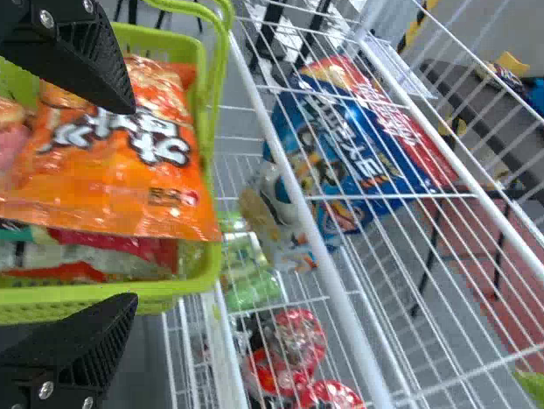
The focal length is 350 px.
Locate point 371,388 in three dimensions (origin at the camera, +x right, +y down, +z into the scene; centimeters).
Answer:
(6.4, 11.9, 22.2)

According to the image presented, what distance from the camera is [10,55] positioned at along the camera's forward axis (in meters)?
0.109

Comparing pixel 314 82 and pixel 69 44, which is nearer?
pixel 69 44

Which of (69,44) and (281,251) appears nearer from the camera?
(69,44)

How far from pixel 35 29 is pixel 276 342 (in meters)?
0.581

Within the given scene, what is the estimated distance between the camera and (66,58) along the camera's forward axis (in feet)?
0.366

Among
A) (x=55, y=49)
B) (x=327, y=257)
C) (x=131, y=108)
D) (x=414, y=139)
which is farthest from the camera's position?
(x=414, y=139)

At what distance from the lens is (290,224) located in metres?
0.515

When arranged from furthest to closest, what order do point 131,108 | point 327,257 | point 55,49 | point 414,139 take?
point 414,139 → point 327,257 → point 131,108 → point 55,49

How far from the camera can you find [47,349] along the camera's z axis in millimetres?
115

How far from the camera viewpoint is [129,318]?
15.5 centimetres

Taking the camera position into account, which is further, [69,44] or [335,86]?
[335,86]

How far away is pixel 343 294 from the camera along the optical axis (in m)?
0.250

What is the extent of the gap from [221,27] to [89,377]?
25.0 centimetres

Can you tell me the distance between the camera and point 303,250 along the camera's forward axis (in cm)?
52.3

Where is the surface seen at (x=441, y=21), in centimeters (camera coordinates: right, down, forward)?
(88.9, -96.4, 178.2)

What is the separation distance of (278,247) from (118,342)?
1.327 ft

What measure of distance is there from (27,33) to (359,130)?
1.378 ft

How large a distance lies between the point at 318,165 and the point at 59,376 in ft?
1.363

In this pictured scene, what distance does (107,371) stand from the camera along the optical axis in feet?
0.429

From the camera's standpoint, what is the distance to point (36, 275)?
1.538 ft

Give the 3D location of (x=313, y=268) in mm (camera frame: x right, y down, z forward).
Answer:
(68, 105, 568)

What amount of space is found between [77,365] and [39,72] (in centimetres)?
10.2
